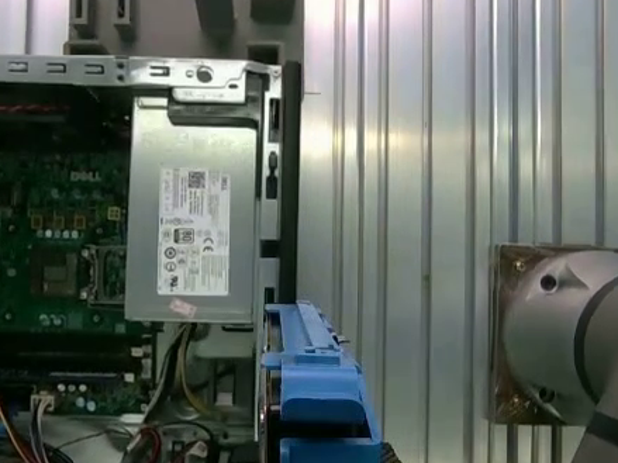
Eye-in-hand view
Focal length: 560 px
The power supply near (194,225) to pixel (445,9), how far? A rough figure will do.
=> Approx. 0.34 metres
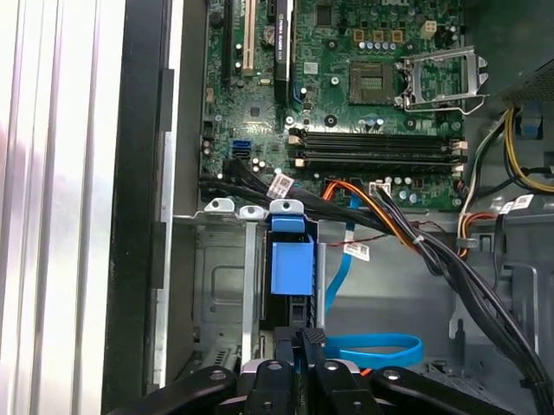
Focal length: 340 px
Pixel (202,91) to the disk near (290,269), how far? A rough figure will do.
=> Approx. 0.22 metres
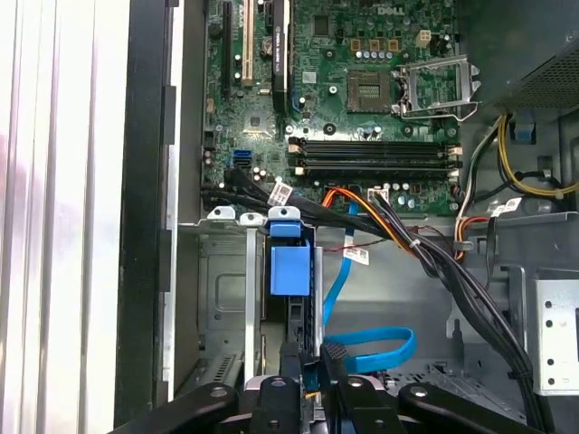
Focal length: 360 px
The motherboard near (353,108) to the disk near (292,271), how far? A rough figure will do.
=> Approx. 0.21 metres
